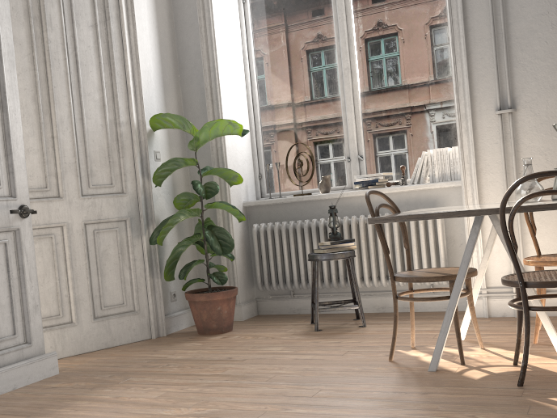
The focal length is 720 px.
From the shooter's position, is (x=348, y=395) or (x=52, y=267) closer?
(x=348, y=395)

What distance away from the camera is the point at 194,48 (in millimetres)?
5755

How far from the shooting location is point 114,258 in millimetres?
5039

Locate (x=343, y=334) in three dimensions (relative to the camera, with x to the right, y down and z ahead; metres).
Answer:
(0.43, 0.82, 4.71)

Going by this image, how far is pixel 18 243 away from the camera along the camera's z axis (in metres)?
4.10

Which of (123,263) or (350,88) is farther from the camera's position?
(350,88)

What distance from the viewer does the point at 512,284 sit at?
3227 millimetres

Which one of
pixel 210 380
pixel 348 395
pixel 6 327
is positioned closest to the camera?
pixel 348 395

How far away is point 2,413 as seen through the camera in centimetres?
340

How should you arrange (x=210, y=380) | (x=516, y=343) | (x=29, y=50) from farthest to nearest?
(x=29, y=50) > (x=210, y=380) > (x=516, y=343)

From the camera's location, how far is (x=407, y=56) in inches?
219

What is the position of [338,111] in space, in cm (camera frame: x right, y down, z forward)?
(48, -78, 582)

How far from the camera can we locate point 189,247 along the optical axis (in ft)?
18.8

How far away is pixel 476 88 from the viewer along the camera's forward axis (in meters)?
4.87

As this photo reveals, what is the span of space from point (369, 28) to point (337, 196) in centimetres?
134

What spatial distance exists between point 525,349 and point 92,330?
2.92m

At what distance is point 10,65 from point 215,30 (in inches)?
76.7

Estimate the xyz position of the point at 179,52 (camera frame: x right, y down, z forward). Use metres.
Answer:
(-0.80, -1.27, 5.81)

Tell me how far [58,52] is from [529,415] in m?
3.71

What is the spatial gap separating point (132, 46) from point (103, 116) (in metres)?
0.59

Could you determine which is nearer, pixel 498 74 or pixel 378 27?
pixel 498 74

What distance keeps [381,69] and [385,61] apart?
0.24ft

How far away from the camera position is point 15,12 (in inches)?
184
